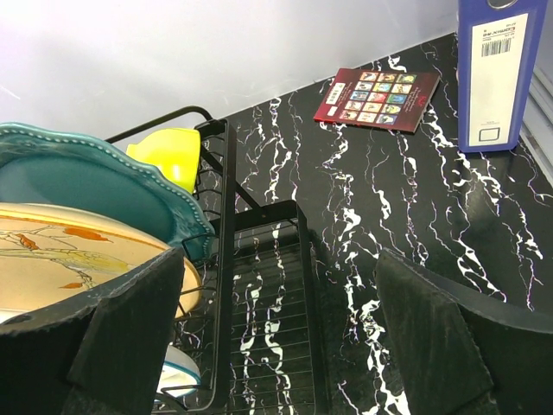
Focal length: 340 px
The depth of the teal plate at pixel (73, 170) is 232 millimetres.
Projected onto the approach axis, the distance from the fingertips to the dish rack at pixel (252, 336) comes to 93 millimetres.
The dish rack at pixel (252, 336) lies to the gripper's left.
